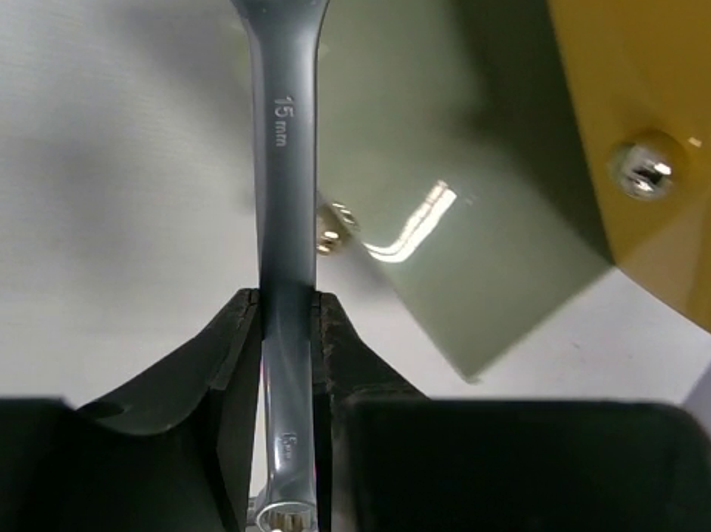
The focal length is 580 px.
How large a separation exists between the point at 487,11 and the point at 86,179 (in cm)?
20.3

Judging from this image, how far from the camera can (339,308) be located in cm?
13.1

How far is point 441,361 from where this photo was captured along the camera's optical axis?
44.3 cm

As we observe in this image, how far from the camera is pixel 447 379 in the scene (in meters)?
0.458

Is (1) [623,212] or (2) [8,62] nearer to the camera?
(2) [8,62]

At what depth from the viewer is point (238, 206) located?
0.970 ft

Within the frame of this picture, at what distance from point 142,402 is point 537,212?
26.8 centimetres

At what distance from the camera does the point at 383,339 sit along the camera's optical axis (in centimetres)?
40.1

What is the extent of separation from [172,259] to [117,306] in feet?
0.126

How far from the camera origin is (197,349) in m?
0.101

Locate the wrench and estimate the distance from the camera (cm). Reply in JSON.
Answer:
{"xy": [286, 129], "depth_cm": 11.7}

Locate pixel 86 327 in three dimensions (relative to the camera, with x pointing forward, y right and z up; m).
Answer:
(0.294, -0.141, -0.032)

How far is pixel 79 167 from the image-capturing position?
0.249 meters

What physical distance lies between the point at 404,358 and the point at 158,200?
0.720 feet

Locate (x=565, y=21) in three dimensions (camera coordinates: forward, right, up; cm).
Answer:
(20.9, 7.5, 8.8)

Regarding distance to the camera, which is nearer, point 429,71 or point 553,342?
point 429,71

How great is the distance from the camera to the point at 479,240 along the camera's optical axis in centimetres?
30.7

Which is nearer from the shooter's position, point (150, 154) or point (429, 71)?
point (150, 154)
